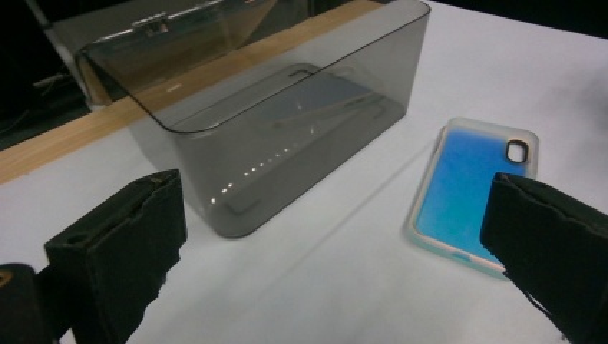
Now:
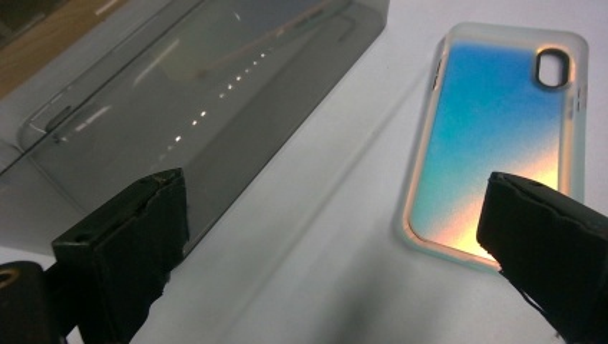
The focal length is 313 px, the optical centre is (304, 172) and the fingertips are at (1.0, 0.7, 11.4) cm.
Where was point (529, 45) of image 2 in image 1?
[502, 136]
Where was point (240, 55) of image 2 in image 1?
[304, 117]
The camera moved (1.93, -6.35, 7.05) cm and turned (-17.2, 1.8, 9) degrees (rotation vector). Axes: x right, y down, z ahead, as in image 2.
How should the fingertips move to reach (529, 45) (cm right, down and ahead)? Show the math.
Match in image 1: (502, 136)
Lens distortion: small
Without the rotation = (502, 136) rotated by (17.2, -1.8, -9) degrees = (491, 3)
Parallax in y = 3 − 45 = -42 px
Pixels from centre = 3 − 172 = -169 px
Depth = (focal length × move down − pixels from centre × move ahead) ÷ parallax = (313 × (-6.35) − (-169) × 7.05) ÷ (-42) = (-1987.55 − (-1191.45)) ÷ (-42) = -796.1 ÷ (-42) = 19.0 cm
Right of the camera ≈ 13.9 cm
Down from the camera ≈ -7.8 cm
From the fingertips = (right, down, depth) − fingertips = (13.9, -7.8, 19.0) − (1.0, 0.7, 11.4) = (12.9, -8.5, 7.6) cm
Would closing now pinch that exact spot? no
